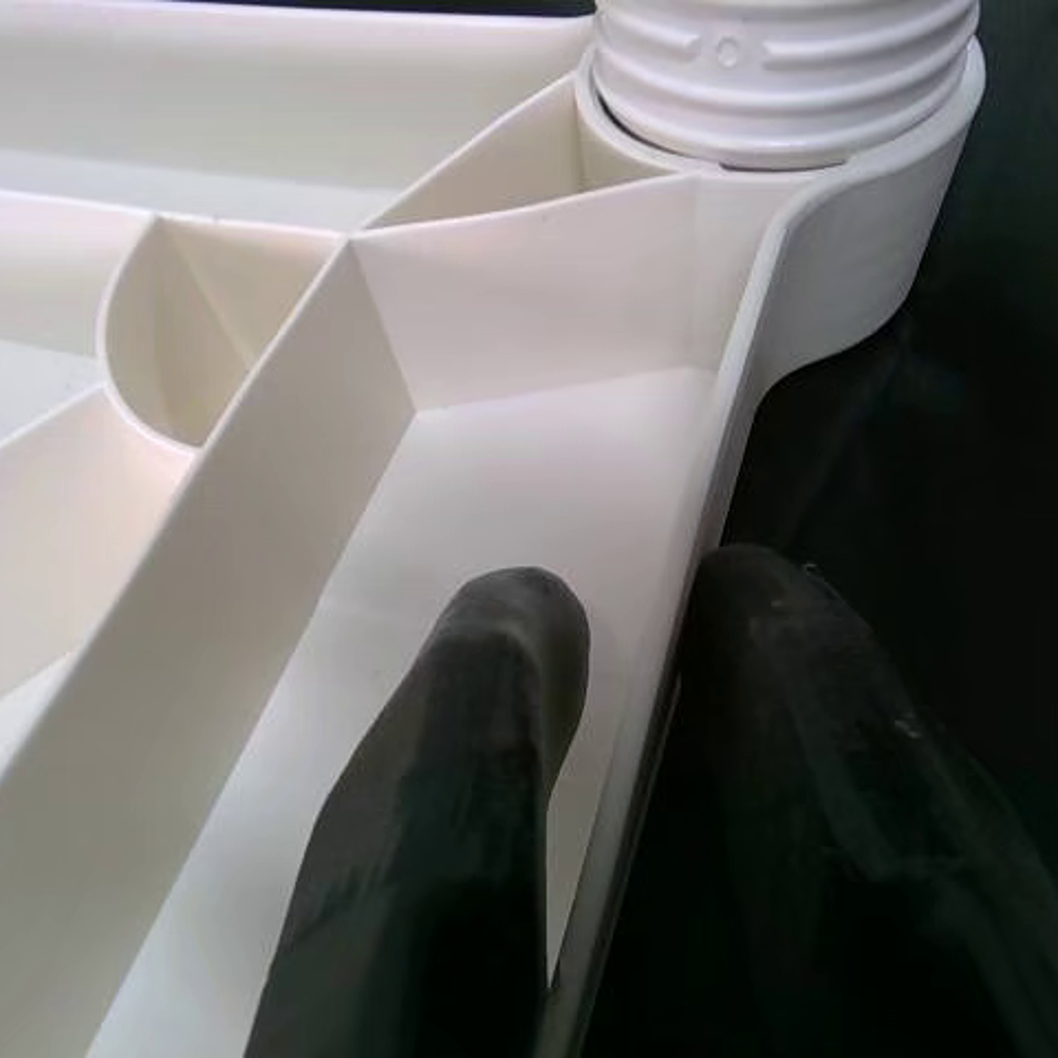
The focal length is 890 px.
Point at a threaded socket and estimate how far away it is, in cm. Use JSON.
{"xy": [785, 67], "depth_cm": 10.7}
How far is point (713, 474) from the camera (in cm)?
9.9
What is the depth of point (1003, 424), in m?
0.132
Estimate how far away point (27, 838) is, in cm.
8.9
